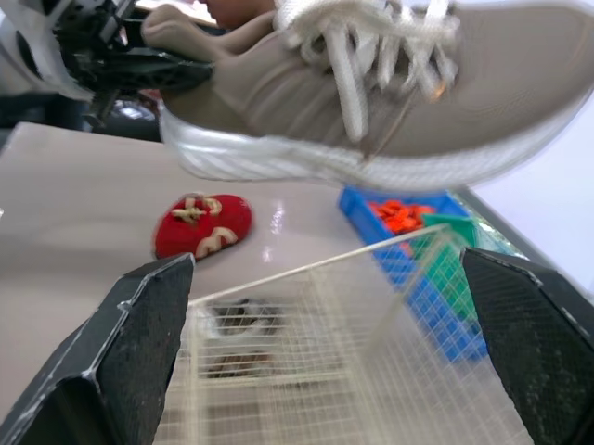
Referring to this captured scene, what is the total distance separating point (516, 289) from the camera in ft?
0.248

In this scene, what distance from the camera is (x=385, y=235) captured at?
0.526 meters

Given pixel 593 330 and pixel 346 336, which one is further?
pixel 346 336

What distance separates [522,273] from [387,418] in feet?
1.070

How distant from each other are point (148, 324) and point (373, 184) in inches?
6.04

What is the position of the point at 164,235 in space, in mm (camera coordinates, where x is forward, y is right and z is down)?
(417, -151, 13)

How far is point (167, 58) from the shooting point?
19.8 cm

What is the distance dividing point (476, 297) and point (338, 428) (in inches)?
11.39

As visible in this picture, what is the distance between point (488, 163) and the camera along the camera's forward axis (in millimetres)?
186

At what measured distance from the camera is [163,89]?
8.28 inches

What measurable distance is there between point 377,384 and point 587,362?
0.349 meters

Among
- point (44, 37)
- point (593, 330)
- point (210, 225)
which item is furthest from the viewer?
point (210, 225)

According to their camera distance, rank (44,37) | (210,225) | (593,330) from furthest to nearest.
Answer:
1. (210,225)
2. (44,37)
3. (593,330)

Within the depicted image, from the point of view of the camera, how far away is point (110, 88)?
0.720ft

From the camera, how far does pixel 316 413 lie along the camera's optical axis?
0.337 metres

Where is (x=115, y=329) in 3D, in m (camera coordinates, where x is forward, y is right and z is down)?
(0.062, -0.031, 0.018)

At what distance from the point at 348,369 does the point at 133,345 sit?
0.352m

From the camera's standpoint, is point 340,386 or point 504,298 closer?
point 504,298

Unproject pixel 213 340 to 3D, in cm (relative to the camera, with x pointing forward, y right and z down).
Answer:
(31.1, -7.0, 10.0)

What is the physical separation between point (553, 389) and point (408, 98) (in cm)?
13.7

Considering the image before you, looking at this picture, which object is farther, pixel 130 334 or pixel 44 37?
pixel 44 37

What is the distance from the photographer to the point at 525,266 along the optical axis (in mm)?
76

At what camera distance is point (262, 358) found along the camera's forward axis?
32.3cm
